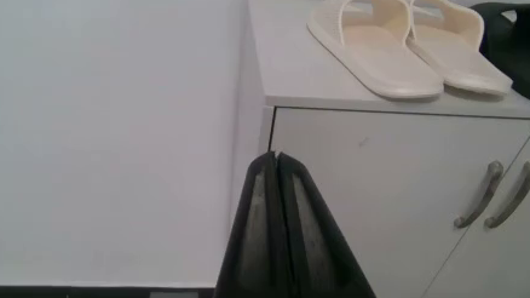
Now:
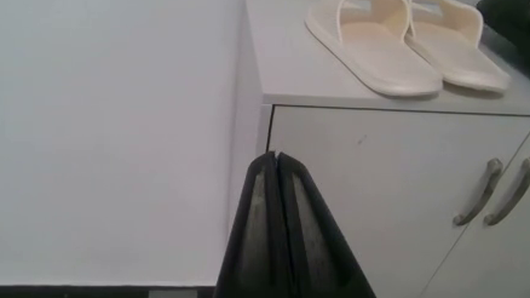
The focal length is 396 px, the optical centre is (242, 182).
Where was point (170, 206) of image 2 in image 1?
[171, 207]
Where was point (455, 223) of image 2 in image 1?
[456, 225]
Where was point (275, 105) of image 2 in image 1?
[277, 107]
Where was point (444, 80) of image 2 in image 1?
[445, 83]
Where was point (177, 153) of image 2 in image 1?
[179, 154]
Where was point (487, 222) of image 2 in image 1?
[487, 225]
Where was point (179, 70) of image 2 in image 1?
[182, 73]
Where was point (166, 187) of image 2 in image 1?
[168, 188]
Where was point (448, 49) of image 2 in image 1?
[449, 52]
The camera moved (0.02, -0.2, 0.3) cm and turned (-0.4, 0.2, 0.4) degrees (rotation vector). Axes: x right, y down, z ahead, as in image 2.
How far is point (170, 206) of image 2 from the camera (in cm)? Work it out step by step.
Same point in image 1: (171, 207)
Lens distortion: small
With the camera's turn undone = (171, 207) rotated by (0.4, -0.2, -0.4) degrees = (170, 205)
Parallax in y = 205 - 206 = -1 px, too small to triangulate
Estimated depth ≈ 79.5 cm
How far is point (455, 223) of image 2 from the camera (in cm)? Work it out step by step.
Same point in image 1: (456, 225)
Lens distortion: small
With the camera's turn undone = (456, 225) rotated by (0.4, -0.2, -0.4) degrees = (454, 221)
Parallax in y = 221 - 223 = -2 px, too small to triangulate
Estimated depth ≈ 45.2 cm
